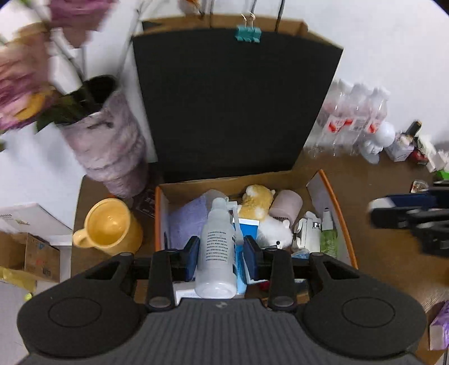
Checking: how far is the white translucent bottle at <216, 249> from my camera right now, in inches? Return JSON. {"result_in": 5.5}
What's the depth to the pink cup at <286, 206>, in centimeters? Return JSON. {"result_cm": 37.8}
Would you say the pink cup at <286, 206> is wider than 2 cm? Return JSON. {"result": true}
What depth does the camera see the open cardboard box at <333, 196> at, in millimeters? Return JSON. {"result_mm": 372}
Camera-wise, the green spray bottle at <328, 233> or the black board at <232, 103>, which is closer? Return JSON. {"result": "black board"}
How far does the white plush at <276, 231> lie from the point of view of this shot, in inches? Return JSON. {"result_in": 14.1}
